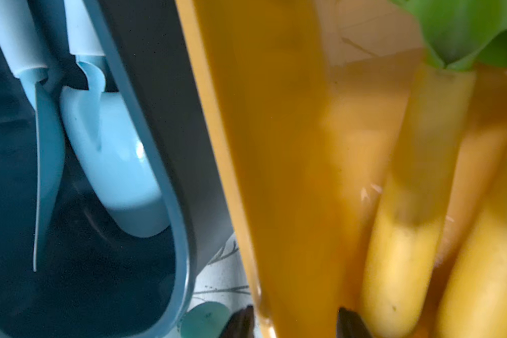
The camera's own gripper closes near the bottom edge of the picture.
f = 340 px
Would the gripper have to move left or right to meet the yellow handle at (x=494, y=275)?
right
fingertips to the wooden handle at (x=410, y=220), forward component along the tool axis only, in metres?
about 0.027 m
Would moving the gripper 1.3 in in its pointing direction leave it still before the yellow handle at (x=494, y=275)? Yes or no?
no
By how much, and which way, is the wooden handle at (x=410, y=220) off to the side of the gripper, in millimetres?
right by 36 mm
